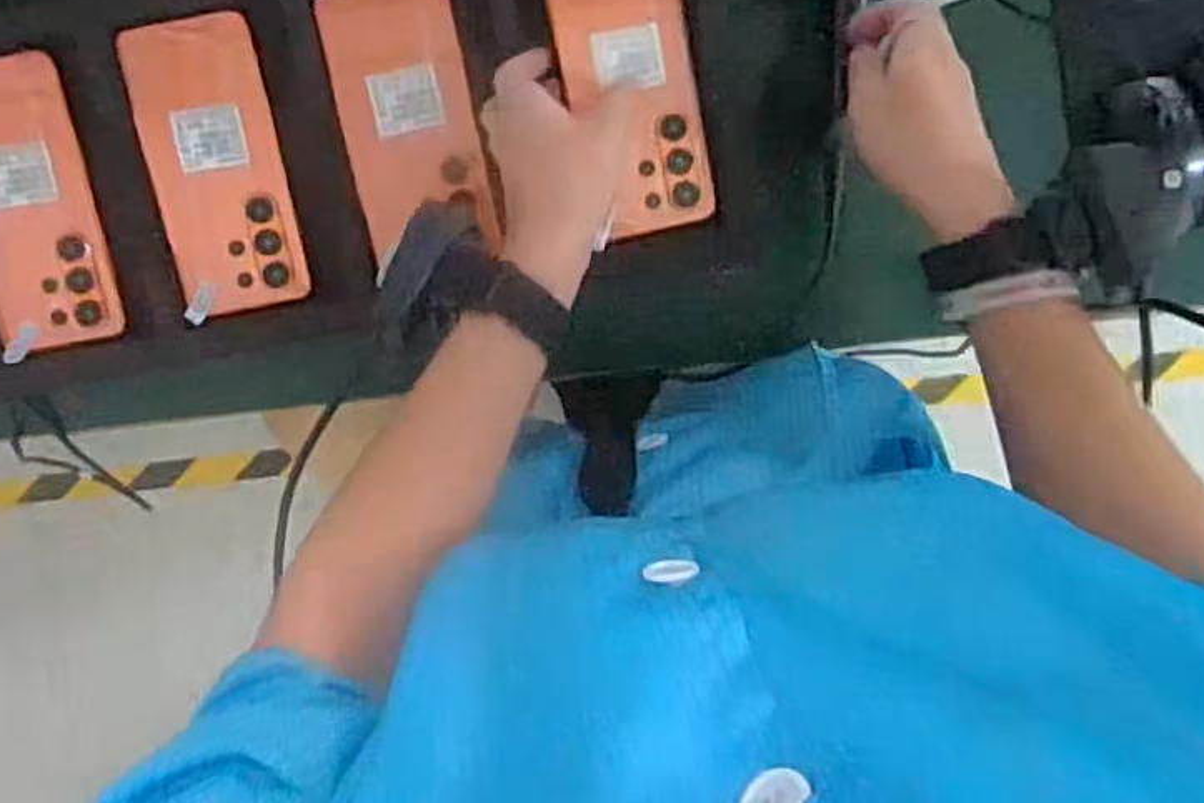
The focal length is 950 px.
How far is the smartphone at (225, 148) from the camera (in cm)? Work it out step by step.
Edge pixels: (180, 18), (249, 311)
Physical size across the view ≈ 17.6 cm
Size in the image = sqrt((249 - 180)^2 + (311 - 18)^2) = 301 px
Distance = focal length * physical size / size in the image = 950 * 17.6 / 301 = 55.5 cm
